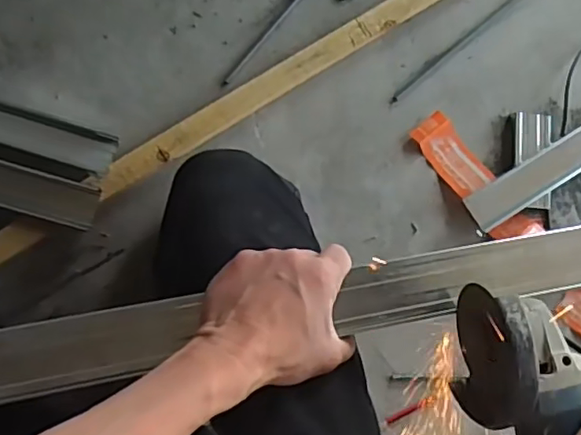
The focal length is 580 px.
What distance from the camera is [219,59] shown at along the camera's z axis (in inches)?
27.66

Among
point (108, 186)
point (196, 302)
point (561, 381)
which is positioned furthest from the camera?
point (108, 186)

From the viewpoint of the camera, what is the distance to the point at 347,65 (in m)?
0.72

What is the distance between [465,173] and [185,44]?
0.38 m

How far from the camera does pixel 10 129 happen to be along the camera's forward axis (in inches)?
26.32

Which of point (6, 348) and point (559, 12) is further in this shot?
point (559, 12)

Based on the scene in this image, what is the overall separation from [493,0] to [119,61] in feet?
1.56

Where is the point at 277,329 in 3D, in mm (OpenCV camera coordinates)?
(-8, 80, 429)

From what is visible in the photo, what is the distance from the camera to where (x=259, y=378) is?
0.41m

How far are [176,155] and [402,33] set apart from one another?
0.32 meters

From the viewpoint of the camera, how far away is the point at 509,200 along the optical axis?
697mm

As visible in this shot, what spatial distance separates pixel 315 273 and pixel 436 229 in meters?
0.31

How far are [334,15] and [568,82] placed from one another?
317 millimetres

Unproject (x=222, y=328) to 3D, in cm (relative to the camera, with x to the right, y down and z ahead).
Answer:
(-4.7, 7.9, 43.3)

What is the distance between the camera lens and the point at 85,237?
671mm

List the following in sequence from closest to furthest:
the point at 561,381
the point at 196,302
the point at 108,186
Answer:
the point at 561,381, the point at 196,302, the point at 108,186

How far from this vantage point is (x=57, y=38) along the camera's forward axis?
2.264ft

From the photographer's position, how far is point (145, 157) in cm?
67.8

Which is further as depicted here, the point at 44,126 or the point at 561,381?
the point at 44,126

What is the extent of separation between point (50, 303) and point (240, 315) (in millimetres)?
316

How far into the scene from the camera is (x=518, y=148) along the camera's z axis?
704 mm

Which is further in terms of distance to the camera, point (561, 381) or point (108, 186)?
point (108, 186)

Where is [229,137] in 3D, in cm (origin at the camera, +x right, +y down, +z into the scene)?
(-7.1, -9.6, 69.4)
